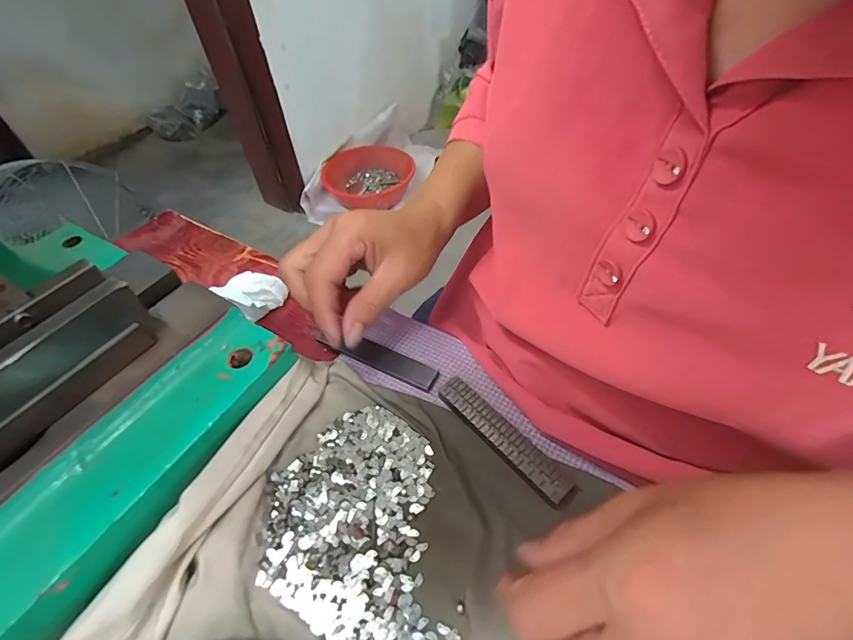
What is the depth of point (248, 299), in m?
0.331
